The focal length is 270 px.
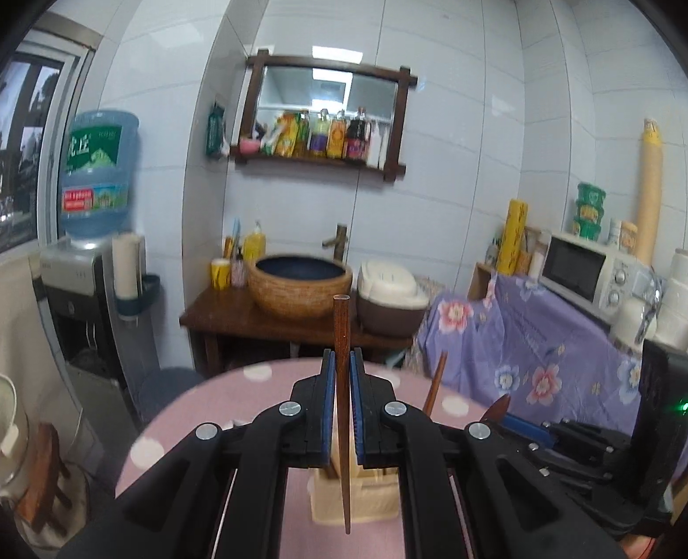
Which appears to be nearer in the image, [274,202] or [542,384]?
[542,384]

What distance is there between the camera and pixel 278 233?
46.49 inches

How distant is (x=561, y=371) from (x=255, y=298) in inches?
42.68

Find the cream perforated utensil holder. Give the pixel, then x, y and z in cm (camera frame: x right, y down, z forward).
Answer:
(369, 499), at (3.1, 26.5, 24.6)

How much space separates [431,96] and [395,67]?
224mm

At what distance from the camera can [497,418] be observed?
0.156 m

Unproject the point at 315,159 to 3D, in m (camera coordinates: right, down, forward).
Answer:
(-0.113, -0.484, 1.012)

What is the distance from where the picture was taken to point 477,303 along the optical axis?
1.053 meters

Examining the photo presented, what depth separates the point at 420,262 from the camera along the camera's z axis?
129.6 centimetres

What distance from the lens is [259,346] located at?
0.997 metres

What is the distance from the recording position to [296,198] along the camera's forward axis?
3.746ft

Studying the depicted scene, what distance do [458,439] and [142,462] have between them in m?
0.501

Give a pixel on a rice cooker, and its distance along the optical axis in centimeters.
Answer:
[391, 301], 79.4 centimeters

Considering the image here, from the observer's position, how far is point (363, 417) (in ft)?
0.251

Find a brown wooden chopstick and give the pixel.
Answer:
[342, 389]

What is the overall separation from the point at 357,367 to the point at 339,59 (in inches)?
53.10

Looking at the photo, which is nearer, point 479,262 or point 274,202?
point 274,202

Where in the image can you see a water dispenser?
[96,266]

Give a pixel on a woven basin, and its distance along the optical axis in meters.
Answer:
(298, 288), 0.814 meters

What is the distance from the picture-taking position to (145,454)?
0.295 m

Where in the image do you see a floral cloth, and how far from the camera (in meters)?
(540, 345), 0.785 meters

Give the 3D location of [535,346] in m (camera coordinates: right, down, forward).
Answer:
(0.722, 0.245, 0.808)

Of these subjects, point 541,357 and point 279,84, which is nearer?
point 541,357
